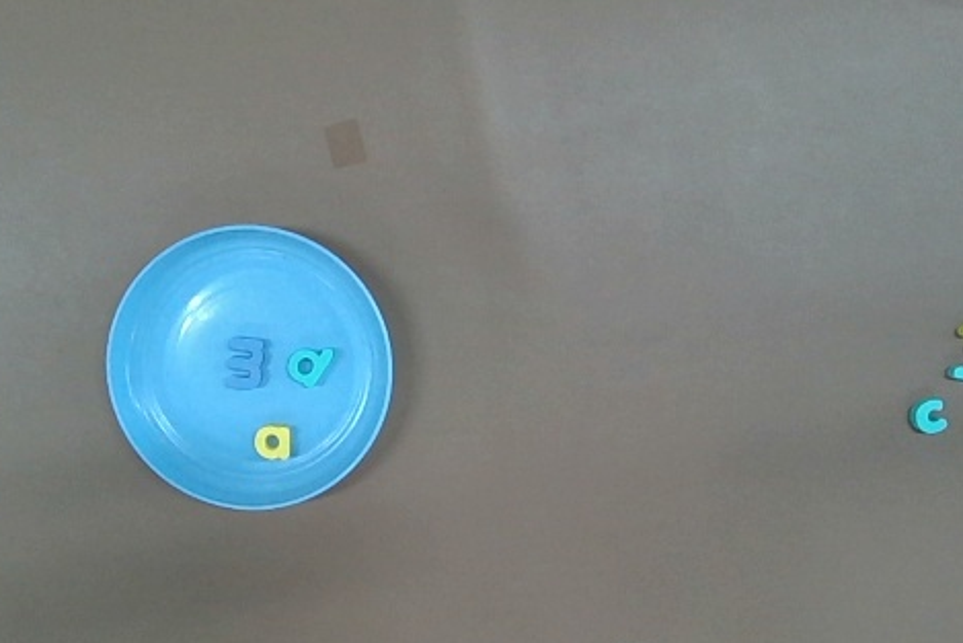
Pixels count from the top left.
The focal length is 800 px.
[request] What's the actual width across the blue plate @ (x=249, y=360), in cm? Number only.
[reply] 19.5
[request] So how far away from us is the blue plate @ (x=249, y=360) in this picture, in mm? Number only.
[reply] 566
